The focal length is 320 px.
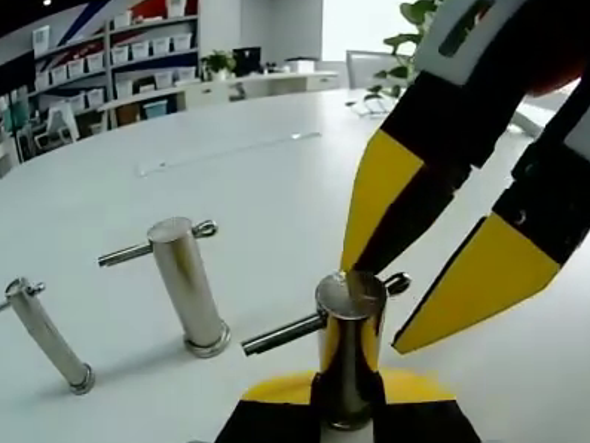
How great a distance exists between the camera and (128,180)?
0.377m

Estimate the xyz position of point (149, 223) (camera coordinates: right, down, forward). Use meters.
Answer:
(-0.133, 0.001, 0.264)

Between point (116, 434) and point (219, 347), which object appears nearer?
point (116, 434)

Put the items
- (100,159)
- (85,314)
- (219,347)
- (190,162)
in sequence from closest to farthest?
(219,347) → (85,314) → (190,162) → (100,159)

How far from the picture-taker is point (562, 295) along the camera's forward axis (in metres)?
0.145

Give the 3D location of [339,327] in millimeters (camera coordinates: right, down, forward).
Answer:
(11, 28, 78)

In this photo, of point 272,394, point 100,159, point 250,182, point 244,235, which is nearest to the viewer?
point 272,394

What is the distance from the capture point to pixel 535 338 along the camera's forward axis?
12.2 cm

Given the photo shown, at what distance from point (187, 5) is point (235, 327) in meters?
5.652

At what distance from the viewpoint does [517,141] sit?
0.495 meters

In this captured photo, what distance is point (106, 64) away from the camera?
3716mm

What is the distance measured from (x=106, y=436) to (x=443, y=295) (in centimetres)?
14.6

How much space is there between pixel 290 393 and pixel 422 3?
32.33 inches

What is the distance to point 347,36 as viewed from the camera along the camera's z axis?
3.488 metres

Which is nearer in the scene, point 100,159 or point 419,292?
point 419,292

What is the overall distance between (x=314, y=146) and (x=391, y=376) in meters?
0.383

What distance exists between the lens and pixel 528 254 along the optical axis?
2.13 inches

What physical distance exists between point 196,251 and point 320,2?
15.629 ft

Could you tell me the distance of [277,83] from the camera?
11.409 feet

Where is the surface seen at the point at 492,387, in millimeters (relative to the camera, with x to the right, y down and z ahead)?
(85, 74, 105)

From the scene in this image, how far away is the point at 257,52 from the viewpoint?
333.6 cm

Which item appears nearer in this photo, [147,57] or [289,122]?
[289,122]

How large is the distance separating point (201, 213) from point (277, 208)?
0.224 feet
